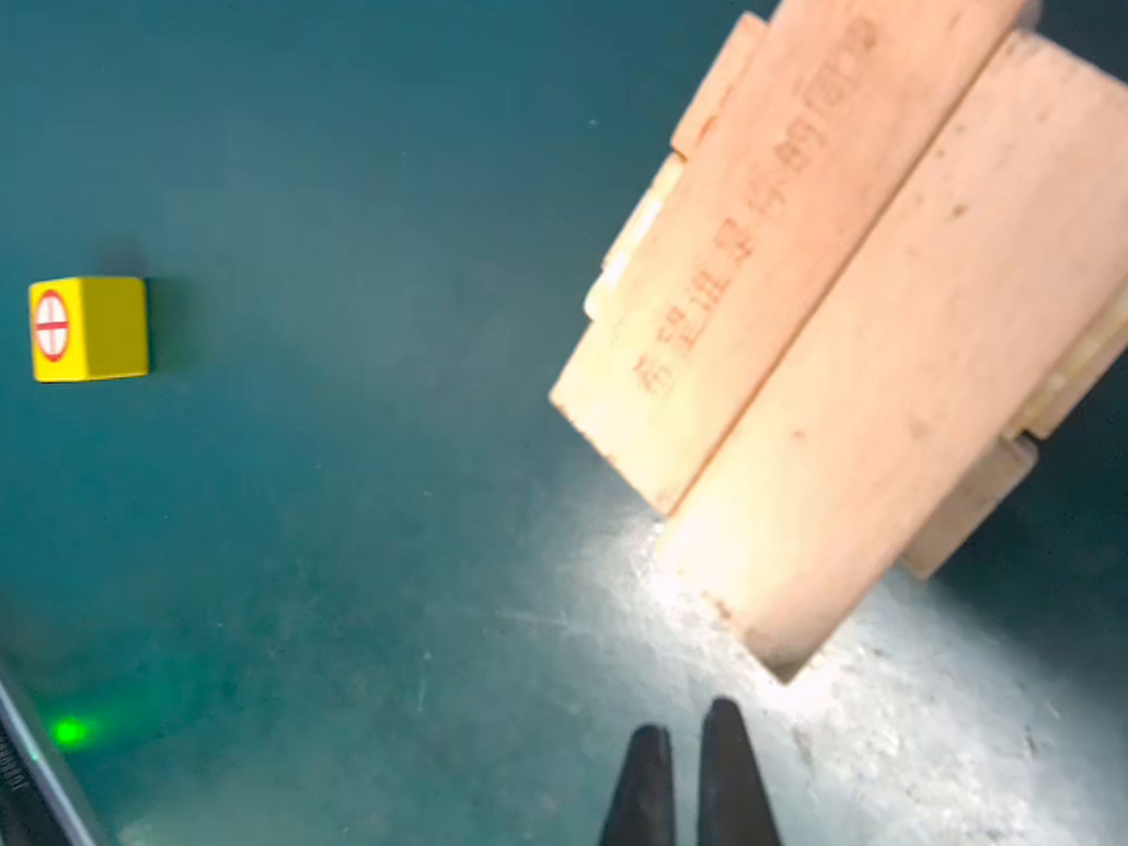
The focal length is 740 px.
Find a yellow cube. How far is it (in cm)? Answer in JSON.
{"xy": [89, 324], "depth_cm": 22.0}
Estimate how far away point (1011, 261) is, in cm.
8.0
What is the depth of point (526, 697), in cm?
16.9
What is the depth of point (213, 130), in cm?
21.6
